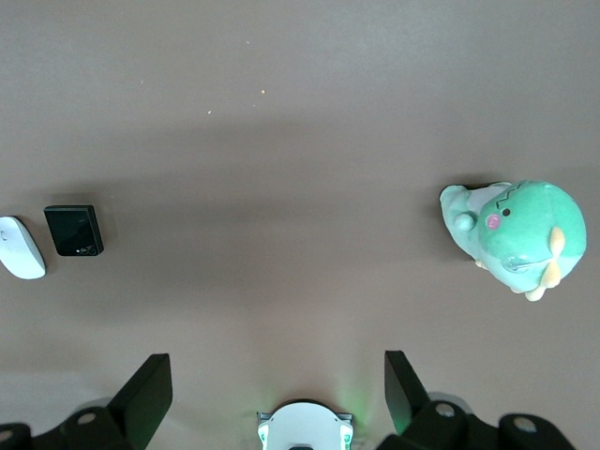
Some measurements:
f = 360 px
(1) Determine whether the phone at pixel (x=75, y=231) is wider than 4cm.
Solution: Yes.
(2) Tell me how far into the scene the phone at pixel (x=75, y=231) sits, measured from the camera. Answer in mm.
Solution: 564mm or so.
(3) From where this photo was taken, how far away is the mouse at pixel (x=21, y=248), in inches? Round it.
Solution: The depth is 23in.
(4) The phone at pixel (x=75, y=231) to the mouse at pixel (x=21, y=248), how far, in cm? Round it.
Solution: About 10cm, straight-line.
